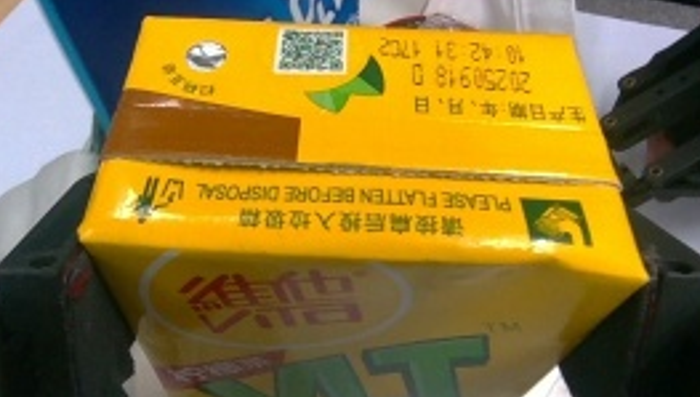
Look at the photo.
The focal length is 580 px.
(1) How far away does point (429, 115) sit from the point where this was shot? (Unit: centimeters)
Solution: approx. 6.8 cm
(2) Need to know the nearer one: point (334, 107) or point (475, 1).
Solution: point (334, 107)
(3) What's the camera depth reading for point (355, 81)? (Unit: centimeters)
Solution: approx. 7.0 cm
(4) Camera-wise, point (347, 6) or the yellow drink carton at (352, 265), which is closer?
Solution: the yellow drink carton at (352, 265)
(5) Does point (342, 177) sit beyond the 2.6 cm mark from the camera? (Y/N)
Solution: Y
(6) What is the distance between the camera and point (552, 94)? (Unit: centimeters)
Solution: approx. 7.2 cm
